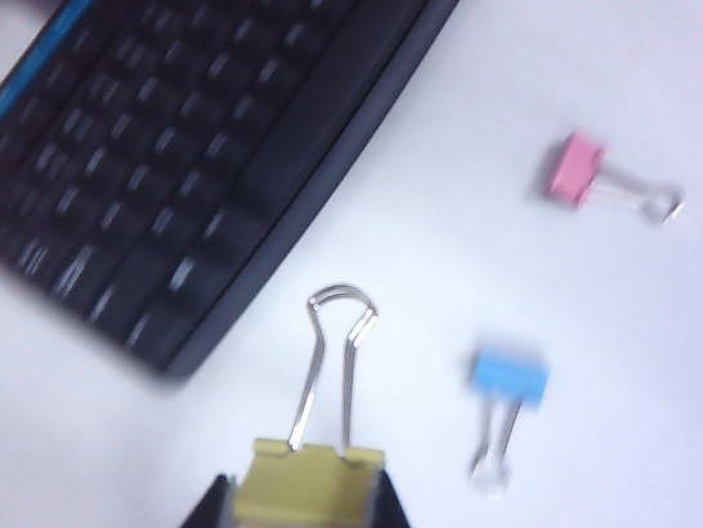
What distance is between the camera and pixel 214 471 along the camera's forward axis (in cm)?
23.3

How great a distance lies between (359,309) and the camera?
0.235 m

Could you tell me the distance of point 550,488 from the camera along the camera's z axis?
0.210 meters

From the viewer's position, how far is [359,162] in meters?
0.246

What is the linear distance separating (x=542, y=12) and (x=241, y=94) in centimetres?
13.0

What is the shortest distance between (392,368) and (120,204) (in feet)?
0.409

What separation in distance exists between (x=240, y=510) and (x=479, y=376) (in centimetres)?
13.3

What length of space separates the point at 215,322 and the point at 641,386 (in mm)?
159

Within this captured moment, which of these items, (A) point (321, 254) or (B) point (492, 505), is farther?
(A) point (321, 254)

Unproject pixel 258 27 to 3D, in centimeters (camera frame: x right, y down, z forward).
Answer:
(-3.7, -9.5, 23.4)

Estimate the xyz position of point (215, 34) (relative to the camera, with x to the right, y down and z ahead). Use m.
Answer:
(-0.055, -0.093, 0.236)

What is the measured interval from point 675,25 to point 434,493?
20.7 cm

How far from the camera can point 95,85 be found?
0.784 ft

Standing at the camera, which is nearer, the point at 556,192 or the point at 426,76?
the point at 556,192

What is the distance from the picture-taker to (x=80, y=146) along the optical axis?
0.774 feet

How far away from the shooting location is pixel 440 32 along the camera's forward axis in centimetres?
25.0

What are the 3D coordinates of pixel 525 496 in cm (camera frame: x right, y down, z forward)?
(6.3, 8.4, 21.1)

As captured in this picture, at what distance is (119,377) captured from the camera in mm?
248

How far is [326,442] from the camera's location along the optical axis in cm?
22.8

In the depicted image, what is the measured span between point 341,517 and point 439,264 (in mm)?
142
